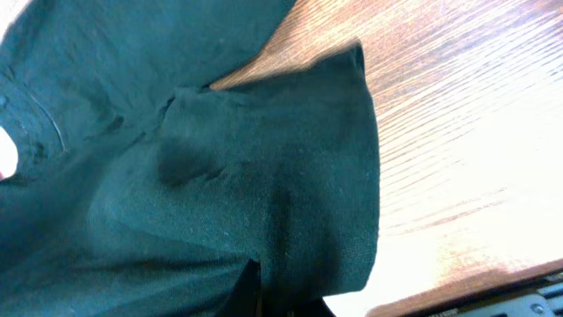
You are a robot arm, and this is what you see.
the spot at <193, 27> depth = 337 millimeters
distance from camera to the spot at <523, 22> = 258 millimeters
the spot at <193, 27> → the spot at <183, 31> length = 14 millimeters
